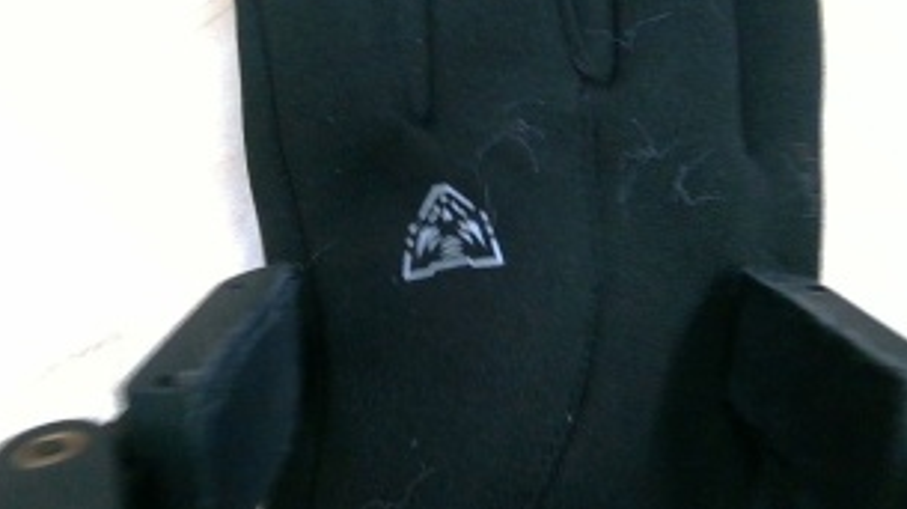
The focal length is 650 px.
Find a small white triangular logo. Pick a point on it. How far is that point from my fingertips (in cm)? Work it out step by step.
Where the fingertips would meet: at (513, 311), depth ≈ 11.4 cm
Small white triangular logo: at (453, 233), depth ≈ 9.2 cm
Ahead = object depth - fingertip depth = 9.2 - 11.4 = -2.2 cm
Right of the fingertips ≈ -1.0 cm
Down from the fingertips ≈ -1.2 cm
Distance = √(ahead² + right² + down²) = √((-2.2)² + (-1.0)² + (-1.2)²) = 2.7 cm
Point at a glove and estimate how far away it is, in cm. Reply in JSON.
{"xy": [527, 209], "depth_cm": 9.3}
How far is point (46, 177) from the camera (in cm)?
12.0
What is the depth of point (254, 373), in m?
0.073
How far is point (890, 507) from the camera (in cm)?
6.7
